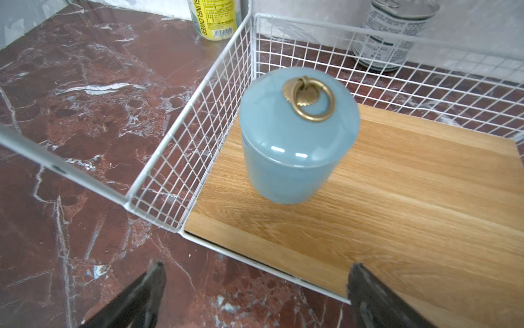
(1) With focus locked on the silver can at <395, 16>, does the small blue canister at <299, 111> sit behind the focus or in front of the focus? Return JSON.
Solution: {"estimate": "in front of the focus"}
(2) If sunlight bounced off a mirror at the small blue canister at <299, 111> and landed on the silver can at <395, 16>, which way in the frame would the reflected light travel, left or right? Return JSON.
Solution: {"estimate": "right"}
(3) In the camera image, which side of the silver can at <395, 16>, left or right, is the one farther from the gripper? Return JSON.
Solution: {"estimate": "right"}
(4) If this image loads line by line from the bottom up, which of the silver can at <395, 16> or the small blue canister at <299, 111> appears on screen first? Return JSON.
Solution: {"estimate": "the small blue canister"}
